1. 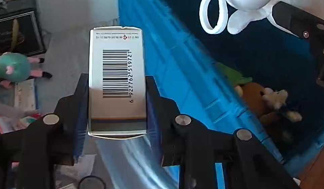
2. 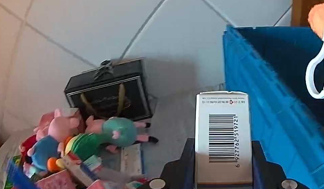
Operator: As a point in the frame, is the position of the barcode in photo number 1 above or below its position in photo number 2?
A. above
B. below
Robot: A.
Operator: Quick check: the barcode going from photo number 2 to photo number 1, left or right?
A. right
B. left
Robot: B.
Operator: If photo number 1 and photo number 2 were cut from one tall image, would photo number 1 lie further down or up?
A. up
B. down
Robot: B.
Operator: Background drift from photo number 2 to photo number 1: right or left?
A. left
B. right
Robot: A.
